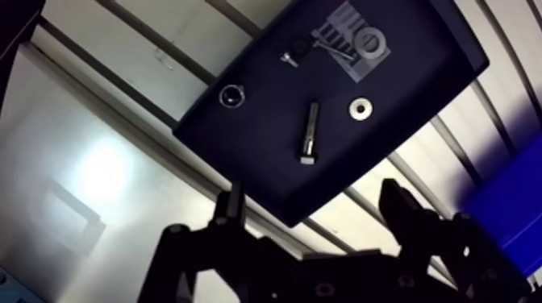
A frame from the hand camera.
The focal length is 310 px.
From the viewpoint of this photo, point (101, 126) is 237mm away.
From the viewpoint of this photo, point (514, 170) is 231mm away.
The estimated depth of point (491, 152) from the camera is 241mm.
